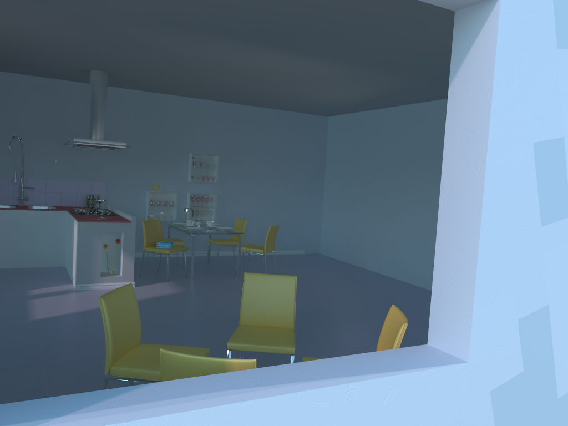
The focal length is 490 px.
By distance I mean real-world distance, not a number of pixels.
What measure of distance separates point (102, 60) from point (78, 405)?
4.94 metres

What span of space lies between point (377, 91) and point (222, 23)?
9.60 feet

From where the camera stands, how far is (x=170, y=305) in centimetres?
488

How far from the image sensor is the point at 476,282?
1719mm

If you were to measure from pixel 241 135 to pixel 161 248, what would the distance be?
279 centimetres

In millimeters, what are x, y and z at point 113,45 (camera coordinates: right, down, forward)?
(-1644, -1612, 4741)

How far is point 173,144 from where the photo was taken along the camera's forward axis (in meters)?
7.60

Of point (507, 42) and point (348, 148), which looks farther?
point (348, 148)

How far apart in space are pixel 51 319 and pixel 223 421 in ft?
11.4

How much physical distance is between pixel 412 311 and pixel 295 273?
2112mm

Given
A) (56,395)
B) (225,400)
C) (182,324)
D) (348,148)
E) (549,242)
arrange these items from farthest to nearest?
(348,148) → (182,324) → (56,395) → (549,242) → (225,400)

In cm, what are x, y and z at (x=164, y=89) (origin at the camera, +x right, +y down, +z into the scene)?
(-172, -177, 707)

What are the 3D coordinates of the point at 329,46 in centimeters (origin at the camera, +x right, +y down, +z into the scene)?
(39, -146, 430)

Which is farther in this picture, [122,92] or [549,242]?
[122,92]

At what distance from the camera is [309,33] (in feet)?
12.9

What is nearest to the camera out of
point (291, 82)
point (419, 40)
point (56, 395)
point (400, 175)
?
point (56, 395)

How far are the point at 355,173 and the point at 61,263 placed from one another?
4.58 m

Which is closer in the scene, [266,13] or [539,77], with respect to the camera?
[539,77]

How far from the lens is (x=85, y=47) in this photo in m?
4.87

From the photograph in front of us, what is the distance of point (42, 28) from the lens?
168 inches

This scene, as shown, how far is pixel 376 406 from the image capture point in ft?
5.09

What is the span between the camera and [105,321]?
2.35 meters

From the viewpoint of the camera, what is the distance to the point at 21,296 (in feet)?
16.0
